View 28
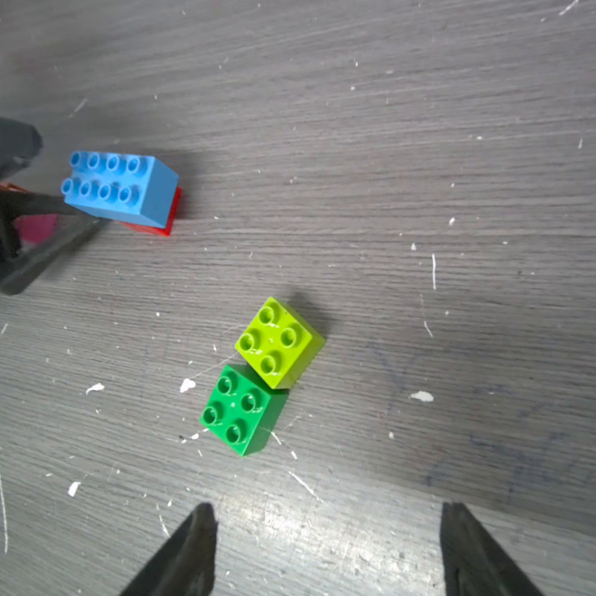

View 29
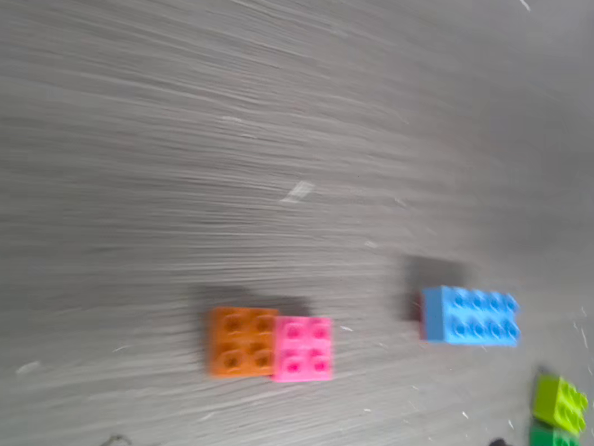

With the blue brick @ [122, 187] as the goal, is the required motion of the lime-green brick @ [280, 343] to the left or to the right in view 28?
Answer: left
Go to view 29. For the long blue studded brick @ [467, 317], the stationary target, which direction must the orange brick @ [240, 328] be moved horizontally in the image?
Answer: right
